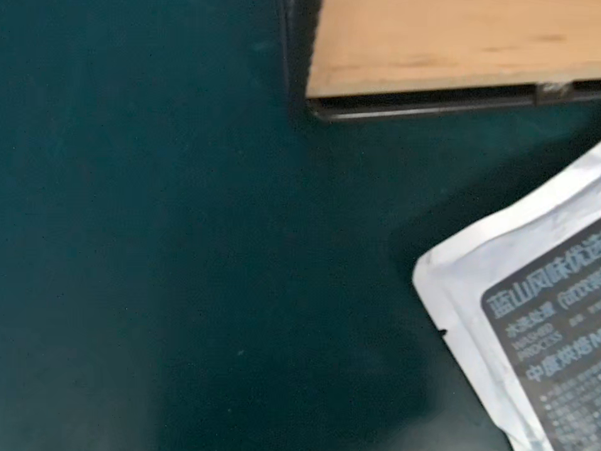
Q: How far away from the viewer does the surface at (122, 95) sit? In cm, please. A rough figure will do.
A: 11cm
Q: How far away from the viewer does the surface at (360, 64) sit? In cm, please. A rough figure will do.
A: 10cm
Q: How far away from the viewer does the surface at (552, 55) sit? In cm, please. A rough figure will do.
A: 11cm
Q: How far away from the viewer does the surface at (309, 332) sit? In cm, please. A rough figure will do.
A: 11cm
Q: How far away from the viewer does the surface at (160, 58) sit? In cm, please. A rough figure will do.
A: 11cm
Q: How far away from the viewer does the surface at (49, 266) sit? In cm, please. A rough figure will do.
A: 11cm
